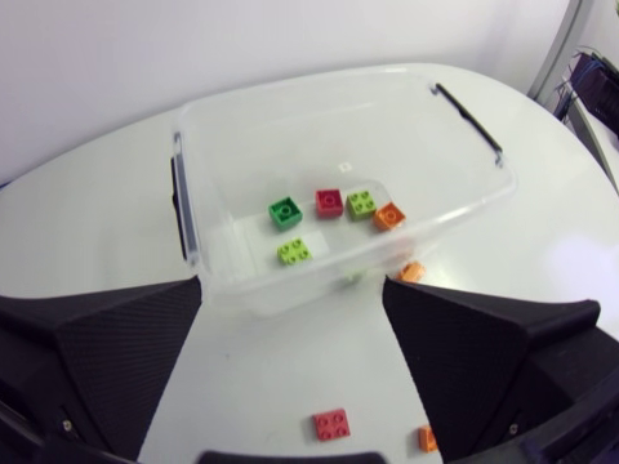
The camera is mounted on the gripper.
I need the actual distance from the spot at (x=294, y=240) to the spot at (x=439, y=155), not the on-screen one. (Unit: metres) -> 0.197 metres
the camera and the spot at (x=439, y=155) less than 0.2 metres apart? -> No
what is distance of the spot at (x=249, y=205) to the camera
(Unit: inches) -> 14.5 inches
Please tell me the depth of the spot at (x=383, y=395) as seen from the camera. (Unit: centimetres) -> 28.6 centimetres
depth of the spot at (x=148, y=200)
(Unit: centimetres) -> 38.9 centimetres
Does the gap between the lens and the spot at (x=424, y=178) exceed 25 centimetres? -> Yes
